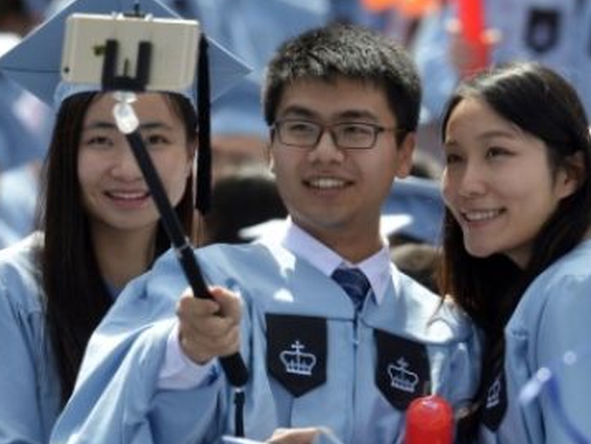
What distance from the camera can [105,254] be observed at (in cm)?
569

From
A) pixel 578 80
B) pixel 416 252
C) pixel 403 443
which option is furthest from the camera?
pixel 578 80

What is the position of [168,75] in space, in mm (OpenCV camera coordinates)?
(-217, -249, 4426)

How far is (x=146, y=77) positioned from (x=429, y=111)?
4703mm

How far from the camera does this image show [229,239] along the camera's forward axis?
693cm

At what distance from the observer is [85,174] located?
18.3ft

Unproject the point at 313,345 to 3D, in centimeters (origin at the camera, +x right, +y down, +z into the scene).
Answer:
(4, 24, 508)

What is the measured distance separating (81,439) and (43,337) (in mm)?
576

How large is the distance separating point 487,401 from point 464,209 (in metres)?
0.39

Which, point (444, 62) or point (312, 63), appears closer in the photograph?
point (312, 63)

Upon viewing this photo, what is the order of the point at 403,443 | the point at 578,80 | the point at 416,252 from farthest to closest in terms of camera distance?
the point at 578,80, the point at 416,252, the point at 403,443

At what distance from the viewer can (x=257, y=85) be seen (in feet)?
29.8

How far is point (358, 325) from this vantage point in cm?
518

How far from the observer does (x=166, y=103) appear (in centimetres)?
560

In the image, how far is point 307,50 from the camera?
17.5ft

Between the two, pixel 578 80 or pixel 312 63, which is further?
pixel 578 80

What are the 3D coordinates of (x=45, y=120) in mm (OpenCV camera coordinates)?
(-1024, -417, 10656)

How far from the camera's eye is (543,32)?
9025mm

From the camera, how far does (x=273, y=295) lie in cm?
513

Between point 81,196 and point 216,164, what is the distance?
2.88m

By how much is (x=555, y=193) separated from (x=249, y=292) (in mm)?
650

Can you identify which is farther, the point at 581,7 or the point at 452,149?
the point at 581,7

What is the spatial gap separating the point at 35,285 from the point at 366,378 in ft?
2.78
